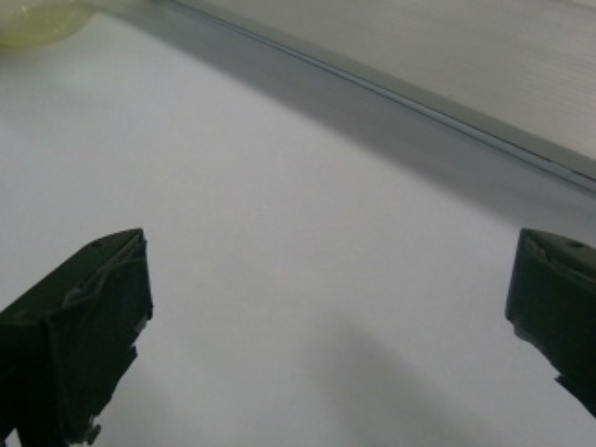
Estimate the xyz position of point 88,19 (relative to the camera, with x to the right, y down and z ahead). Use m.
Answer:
(-0.167, -0.163, 0.319)

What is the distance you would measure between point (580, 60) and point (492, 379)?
183 millimetres

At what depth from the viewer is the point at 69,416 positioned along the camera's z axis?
6.2 cm

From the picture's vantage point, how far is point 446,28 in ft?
0.82

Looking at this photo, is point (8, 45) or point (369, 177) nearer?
point (369, 177)

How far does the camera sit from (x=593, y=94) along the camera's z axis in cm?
20.0

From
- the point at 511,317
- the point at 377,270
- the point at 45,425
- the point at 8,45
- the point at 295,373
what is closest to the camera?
the point at 45,425

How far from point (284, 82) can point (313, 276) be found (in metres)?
0.14

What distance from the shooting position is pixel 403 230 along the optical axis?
179 millimetres

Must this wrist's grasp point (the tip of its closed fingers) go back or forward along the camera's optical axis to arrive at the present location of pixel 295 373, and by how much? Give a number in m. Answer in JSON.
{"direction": "forward", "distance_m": 0.033}

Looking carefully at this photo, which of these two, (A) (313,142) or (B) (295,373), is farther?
(A) (313,142)

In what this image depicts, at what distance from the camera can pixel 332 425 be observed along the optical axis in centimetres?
13.4

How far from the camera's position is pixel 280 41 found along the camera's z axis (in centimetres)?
26.3

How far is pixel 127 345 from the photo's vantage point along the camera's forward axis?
0.08 meters

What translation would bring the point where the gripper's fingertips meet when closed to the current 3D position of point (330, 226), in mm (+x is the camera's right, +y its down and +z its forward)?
(7, -5, 70)

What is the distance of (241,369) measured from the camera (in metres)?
0.15

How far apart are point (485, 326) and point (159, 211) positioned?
0.15m

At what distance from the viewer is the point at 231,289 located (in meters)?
0.17

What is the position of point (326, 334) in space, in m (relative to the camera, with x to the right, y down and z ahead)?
(0.011, 0.042, 0.153)

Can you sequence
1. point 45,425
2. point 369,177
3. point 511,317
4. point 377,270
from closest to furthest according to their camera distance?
1. point 45,425
2. point 511,317
3. point 377,270
4. point 369,177

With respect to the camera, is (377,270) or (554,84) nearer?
(377,270)

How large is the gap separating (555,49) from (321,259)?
18.5 centimetres

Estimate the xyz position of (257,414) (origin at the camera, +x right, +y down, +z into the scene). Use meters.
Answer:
(-0.014, 0.065, 0.138)

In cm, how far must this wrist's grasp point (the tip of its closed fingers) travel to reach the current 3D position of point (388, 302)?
5.9

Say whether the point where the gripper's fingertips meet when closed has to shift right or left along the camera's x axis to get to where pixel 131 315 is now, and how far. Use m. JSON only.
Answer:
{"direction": "left", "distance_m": 0.041}

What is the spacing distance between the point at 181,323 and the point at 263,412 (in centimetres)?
4.8

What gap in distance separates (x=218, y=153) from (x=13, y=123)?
0.14 metres
